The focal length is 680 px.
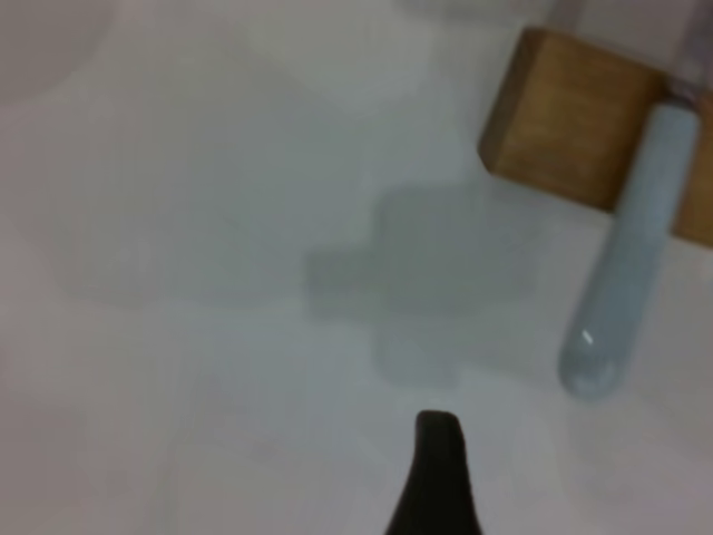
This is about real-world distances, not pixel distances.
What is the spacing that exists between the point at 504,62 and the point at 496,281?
0.187ft

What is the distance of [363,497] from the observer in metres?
0.209

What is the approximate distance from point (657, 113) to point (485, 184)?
4.8cm

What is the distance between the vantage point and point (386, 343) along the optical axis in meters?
0.194

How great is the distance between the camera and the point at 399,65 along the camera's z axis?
0.172m

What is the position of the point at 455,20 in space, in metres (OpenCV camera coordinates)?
(0.026, -0.063, 0.169)

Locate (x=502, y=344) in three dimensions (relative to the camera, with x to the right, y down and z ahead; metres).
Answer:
(0.043, 0.020, 0.191)

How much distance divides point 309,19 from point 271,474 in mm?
132

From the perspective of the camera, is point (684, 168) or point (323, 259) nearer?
point (684, 168)

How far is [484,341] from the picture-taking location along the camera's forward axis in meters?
0.191

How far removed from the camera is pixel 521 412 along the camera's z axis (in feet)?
0.641

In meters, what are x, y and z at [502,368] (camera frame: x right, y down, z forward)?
(0.043, 0.027, 0.192)

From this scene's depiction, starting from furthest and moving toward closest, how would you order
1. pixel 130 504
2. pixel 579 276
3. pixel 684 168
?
pixel 130 504 → pixel 579 276 → pixel 684 168

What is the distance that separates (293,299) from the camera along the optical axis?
0.193 meters

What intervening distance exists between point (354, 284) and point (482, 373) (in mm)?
45

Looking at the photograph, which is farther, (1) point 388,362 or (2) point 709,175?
(1) point 388,362

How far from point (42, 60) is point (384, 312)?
0.373 ft

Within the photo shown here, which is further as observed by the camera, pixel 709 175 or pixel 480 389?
pixel 480 389

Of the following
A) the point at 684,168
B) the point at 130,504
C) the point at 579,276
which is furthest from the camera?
the point at 130,504

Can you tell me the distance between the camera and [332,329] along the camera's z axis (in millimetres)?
194

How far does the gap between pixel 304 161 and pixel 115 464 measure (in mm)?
114

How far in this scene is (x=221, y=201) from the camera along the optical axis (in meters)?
0.187

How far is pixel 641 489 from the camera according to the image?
198 mm
